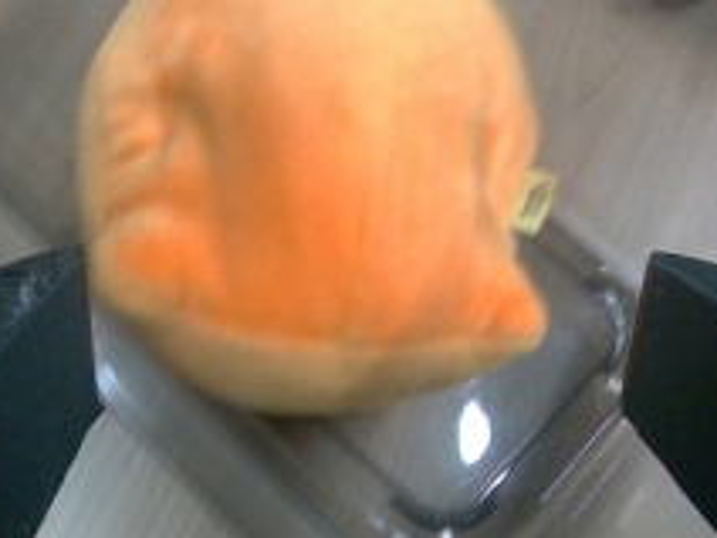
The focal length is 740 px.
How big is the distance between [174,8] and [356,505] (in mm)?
159

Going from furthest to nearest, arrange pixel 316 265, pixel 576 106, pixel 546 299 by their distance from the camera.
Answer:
pixel 576 106
pixel 546 299
pixel 316 265

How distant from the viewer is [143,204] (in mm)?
161

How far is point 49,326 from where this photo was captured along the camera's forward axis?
8.4 centimetres

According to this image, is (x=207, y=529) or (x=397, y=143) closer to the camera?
(x=397, y=143)

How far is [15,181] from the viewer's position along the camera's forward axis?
26.4cm

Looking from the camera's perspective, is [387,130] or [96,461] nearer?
[387,130]

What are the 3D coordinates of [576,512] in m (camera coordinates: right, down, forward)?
(0.069, 0.078, 0.241)

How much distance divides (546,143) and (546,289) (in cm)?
5.7

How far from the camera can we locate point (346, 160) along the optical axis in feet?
0.503

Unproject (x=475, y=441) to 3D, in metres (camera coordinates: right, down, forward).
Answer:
(0.038, 0.057, 0.245)

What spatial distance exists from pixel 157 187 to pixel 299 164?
3.3 cm

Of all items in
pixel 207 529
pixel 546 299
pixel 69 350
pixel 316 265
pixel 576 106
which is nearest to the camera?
pixel 69 350

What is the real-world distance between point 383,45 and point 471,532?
156 mm

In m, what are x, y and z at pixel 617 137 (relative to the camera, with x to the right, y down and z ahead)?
(0.096, -0.050, 0.285)

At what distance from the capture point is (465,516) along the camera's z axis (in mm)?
238

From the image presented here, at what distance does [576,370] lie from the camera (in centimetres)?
25.5

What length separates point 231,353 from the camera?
0.160 meters

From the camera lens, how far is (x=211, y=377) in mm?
165

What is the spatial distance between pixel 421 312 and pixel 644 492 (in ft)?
0.420

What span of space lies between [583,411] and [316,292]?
133 mm

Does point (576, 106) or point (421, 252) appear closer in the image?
point (421, 252)

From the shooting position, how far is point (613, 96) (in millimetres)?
291
